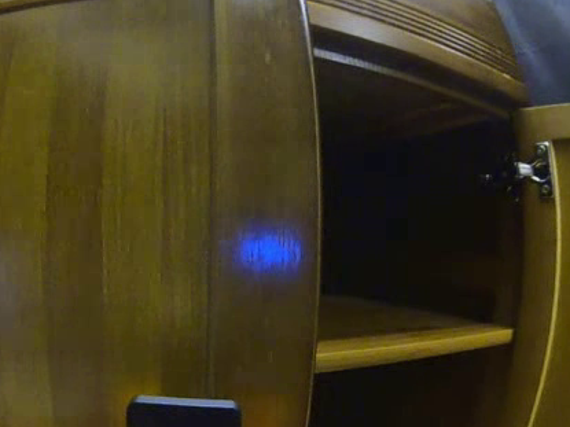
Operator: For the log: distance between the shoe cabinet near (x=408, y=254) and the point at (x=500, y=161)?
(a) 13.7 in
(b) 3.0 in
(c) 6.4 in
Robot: c
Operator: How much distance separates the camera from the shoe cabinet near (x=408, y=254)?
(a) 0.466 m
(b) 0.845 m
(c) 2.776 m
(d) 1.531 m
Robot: a
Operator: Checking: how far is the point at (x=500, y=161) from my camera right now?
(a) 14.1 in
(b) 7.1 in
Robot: a
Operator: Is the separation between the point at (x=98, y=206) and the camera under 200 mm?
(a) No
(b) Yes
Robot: b
